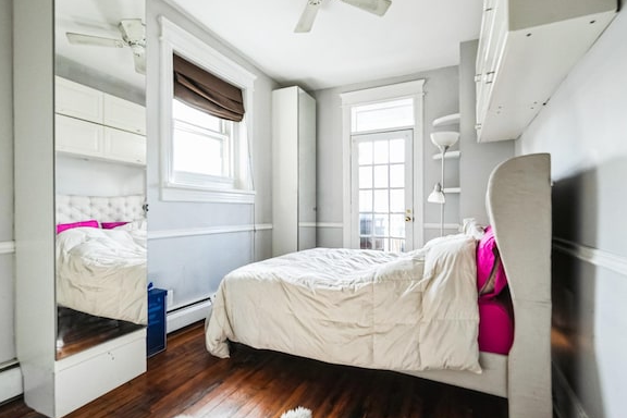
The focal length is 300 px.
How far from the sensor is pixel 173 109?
2.79m

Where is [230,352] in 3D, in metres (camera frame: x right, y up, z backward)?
(-0.58, -1.00, -2.13)

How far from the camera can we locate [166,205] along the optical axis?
2.55m

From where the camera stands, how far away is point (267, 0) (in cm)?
245

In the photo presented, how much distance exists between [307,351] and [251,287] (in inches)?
20.2

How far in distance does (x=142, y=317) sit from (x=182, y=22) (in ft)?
8.02

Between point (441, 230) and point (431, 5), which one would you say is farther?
point (441, 230)

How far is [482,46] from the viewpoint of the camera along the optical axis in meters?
2.06

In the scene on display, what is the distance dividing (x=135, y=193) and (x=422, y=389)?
2170mm

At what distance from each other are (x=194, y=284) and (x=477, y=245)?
2389mm

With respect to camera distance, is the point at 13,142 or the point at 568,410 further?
the point at 13,142

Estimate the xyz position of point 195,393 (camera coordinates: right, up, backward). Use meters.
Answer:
(-0.65, -1.02, -1.69)

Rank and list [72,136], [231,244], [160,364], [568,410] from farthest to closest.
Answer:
[231,244]
[160,364]
[72,136]
[568,410]

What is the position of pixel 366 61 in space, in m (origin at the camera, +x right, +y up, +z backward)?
(0.61, 1.70, -3.46)

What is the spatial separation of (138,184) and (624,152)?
2450mm

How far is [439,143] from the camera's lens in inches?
114

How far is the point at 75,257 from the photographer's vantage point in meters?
1.68

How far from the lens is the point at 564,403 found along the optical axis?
1.39 m

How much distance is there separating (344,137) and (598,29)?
3190 millimetres

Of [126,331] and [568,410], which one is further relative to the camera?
[126,331]

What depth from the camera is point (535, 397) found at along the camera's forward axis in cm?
125

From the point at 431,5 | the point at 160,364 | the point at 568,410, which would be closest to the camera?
the point at 568,410

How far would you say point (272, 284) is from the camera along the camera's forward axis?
186 centimetres
